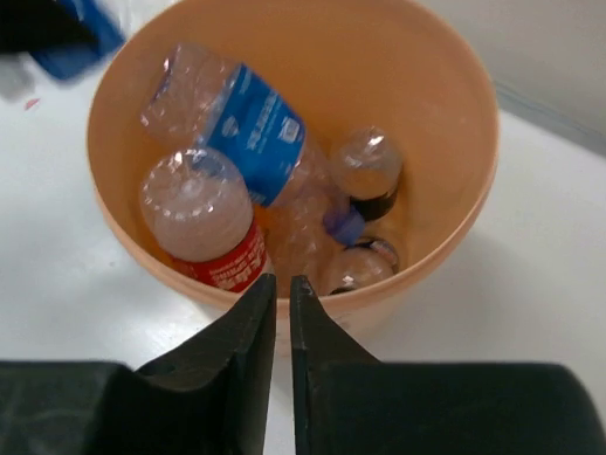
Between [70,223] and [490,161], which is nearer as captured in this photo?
[490,161]

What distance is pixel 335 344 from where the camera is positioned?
0.088 metres

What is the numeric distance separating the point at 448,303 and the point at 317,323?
1.274 ft

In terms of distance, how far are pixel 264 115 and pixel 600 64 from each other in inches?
15.84

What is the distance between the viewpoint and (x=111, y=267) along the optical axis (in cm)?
47.9

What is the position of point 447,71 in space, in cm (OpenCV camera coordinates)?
(9.5, -10.3, 30.1)

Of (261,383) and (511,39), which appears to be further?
(511,39)

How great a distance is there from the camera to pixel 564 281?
46.8cm

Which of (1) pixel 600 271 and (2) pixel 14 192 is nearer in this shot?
(1) pixel 600 271

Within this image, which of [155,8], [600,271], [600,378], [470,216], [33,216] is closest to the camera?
[470,216]

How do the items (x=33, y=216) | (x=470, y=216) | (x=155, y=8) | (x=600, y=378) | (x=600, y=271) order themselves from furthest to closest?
(x=155, y=8), (x=33, y=216), (x=600, y=271), (x=600, y=378), (x=470, y=216)

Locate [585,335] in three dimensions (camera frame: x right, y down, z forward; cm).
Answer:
(27.5, 10.5, 44.4)

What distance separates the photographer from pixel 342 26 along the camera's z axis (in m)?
0.333

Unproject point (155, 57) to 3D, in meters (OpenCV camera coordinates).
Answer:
(-0.097, -0.111, 0.297)

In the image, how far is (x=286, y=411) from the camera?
417 millimetres

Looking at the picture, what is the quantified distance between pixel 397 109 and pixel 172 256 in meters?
0.207

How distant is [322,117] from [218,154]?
6.29 inches

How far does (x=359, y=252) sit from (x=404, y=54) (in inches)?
6.10

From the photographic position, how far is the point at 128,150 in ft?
0.956

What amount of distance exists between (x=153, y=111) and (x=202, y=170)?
57mm

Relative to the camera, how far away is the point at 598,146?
1.810 ft

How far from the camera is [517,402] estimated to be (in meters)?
0.032

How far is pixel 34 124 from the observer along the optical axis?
56.2 cm
